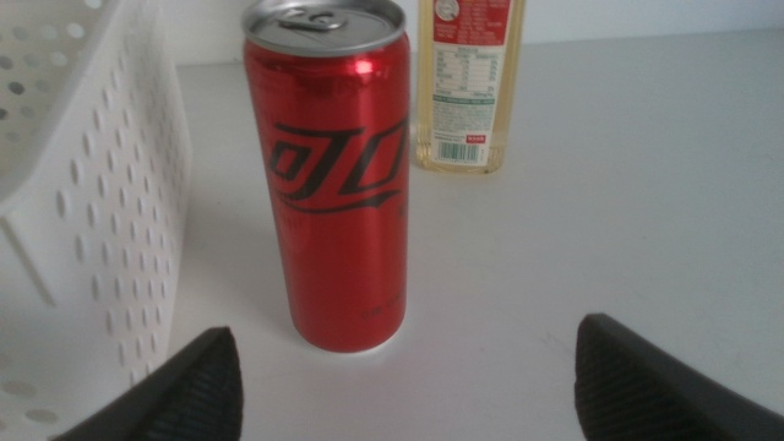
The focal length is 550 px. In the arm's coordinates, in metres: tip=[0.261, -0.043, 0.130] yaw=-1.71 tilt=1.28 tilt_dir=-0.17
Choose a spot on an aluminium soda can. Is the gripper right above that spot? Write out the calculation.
Aluminium soda can: pixel (341, 184)
Where the gripper would land: below the image
Offset right in the image ≈ -0.020 m
Offset up in the image ≈ 0.082 m
Image right, in the arm's axes = (cos(yaw), sin(yaw)) = (cos(-1.71), sin(-1.71)) = (-0.139, -0.990)
Image up, in the arm's axes = (-sin(yaw), cos(yaw)) = (0.990, -0.139)
Move = offset right × image right + offset up × image up = -0.020 × (-0.139, -0.990) + 0.082 × (0.990, -0.139) = (0.084, 0.008) m
Goal = tip + move = (0.261, -0.043) + (0.084, 0.008) = (0.345, -0.035) m
Length of the move = √(0.084² + 0.008²) = 0.084 m
Lined up (within 0.02 m)? 0.084 ≥ 0.02, so no
